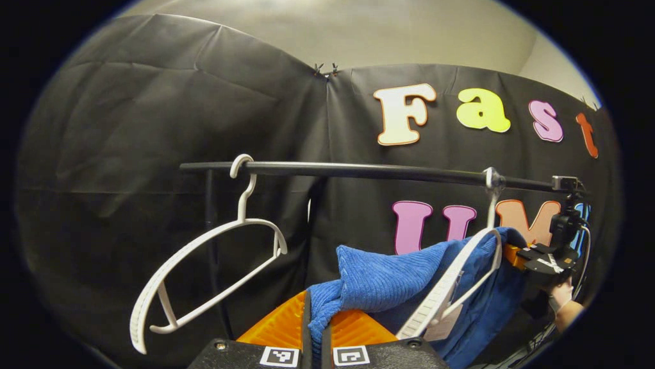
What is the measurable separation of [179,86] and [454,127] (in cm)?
92.0

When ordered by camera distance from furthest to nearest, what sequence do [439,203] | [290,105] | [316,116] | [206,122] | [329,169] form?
[316,116], [290,105], [439,203], [206,122], [329,169]

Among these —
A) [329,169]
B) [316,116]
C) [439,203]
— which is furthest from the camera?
[316,116]

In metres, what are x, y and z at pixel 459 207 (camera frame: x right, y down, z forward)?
(0.455, 0.080, 0.594)

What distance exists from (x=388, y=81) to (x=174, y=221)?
105.2cm

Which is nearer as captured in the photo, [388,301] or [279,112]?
[388,301]

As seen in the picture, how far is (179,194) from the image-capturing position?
0.386 meters

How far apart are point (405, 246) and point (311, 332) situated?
698 millimetres

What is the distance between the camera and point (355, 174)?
228 millimetres

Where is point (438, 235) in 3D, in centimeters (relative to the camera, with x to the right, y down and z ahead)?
(39.6, 19.4, 62.8)

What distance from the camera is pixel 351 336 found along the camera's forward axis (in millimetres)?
73

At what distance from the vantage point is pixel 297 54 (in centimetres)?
99.7

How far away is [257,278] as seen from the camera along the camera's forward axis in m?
0.585

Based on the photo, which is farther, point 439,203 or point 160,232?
point 439,203

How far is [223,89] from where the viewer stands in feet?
1.708

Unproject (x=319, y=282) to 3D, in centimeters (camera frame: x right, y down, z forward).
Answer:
(-3.1, 48.4, 80.7)

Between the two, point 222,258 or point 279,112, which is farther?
point 279,112

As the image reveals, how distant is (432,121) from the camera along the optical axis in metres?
0.711

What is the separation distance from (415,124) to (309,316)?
2.755ft

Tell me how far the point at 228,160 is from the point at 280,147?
23.6 cm

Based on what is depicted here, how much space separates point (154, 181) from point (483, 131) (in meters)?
1.024

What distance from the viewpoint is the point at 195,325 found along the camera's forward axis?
1.236ft

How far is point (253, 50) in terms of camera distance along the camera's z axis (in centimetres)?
61.5
